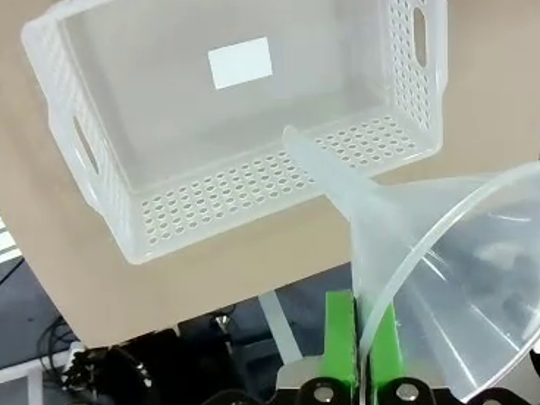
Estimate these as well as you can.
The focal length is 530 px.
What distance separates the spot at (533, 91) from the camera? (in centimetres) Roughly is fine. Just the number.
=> 54
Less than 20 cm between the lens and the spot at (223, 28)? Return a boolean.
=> False
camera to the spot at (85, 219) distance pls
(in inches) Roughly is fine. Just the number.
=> 18
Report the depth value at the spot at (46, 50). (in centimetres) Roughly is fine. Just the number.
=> 31
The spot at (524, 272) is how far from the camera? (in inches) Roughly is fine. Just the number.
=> 6
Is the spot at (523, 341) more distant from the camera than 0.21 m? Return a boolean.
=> False
